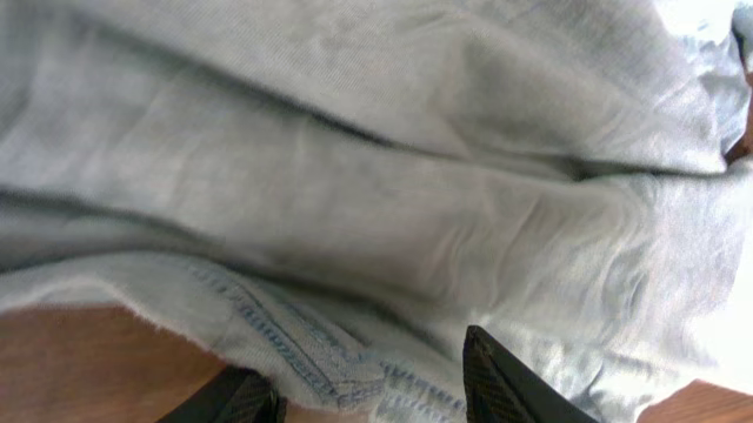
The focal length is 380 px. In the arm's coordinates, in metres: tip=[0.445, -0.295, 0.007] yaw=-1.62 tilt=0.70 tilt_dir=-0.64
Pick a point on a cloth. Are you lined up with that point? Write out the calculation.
Cloth: at (341, 178)
Spot straight below the gripper: (361, 340)
Gap right in the image ≈ -0.010 m
Gap up in the image ≈ 0.041 m
Image right, in the arm's axes = (cos(yaw), sin(yaw)) = (cos(-1.62), sin(-1.62)) = (-0.049, -0.999)
Image up, in the arm's axes = (-sin(yaw), cos(yaw)) = (0.999, -0.049)
Move = gap right × image right + gap up × image up = -0.010 × (-0.049, -0.999) + 0.041 × (0.999, -0.049) = (0.041, 0.008) m
New position = tip + move = (0.445, -0.295) + (0.041, 0.008) = (0.486, -0.287) m
Distance to move = √(0.041² + 0.008²) = 0.042 m
Lined up (within 0.02 m)? 0.042 ≥ 0.02, so no
